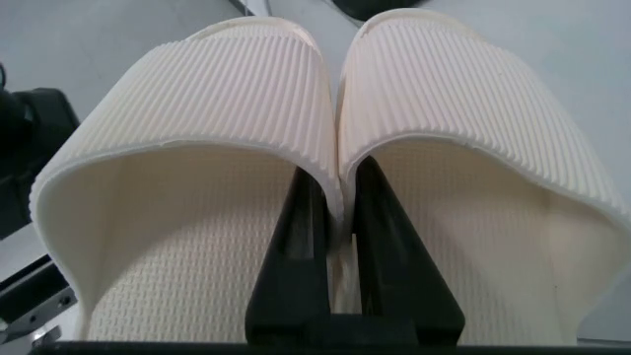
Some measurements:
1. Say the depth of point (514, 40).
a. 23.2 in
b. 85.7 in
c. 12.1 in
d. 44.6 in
c
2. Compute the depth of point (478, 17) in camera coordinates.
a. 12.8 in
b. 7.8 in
a
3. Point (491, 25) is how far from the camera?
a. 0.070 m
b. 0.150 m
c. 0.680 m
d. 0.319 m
d
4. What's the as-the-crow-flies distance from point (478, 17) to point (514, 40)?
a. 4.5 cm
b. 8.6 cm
a
